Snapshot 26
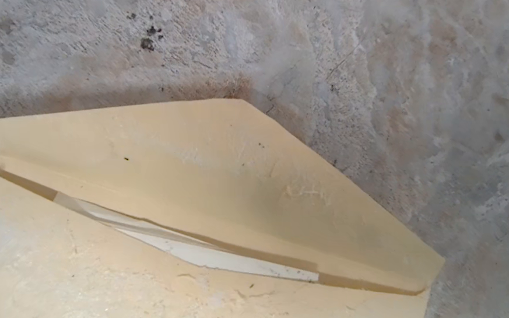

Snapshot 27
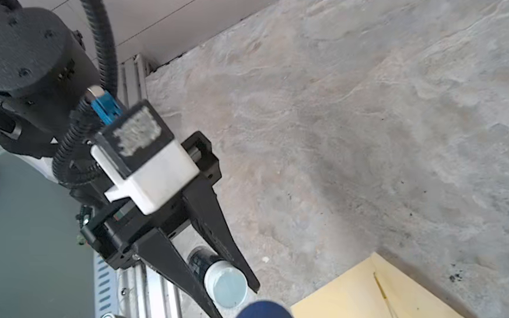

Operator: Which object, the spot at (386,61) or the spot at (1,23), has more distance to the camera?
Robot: Of the spot at (386,61) and the spot at (1,23), the more remote from the camera is the spot at (386,61).
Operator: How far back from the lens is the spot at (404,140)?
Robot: The camera sees the spot at (404,140) at a depth of 20.3 inches.
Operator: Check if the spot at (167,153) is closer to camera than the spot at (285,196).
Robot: yes
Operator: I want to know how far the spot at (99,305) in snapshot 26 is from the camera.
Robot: In camera coordinates, the spot at (99,305) in snapshot 26 has a depth of 6.8 inches.
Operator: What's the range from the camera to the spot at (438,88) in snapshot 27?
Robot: The distance from the camera to the spot at (438,88) in snapshot 27 is 20.8 inches.
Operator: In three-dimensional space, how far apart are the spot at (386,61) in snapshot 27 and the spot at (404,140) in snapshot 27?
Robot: A straight line from the spot at (386,61) in snapshot 27 to the spot at (404,140) in snapshot 27 would be 5.0 inches long.
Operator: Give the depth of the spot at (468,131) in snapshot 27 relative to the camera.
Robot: The spot at (468,131) in snapshot 27 lies at roughly 19.3 inches from the camera.
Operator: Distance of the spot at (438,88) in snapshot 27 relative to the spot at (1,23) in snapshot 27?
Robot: The actual distance between the spot at (1,23) in snapshot 27 and the spot at (438,88) in snapshot 27 is close to 19.7 inches.
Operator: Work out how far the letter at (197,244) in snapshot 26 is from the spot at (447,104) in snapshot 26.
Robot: The letter at (197,244) in snapshot 26 and the spot at (447,104) in snapshot 26 sit about 5.4 inches from each other.
